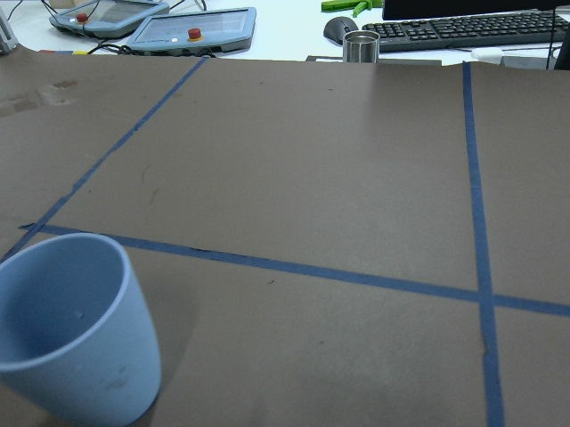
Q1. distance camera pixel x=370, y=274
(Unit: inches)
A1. 12.8 in.

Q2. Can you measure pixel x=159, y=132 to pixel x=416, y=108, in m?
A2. 0.318 m.

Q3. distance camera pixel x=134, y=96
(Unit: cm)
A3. 59.1 cm.

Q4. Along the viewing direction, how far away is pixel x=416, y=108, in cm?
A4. 50.6 cm.

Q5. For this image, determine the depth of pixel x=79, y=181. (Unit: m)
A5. 0.446 m.

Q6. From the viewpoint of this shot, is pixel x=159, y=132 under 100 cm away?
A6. Yes.

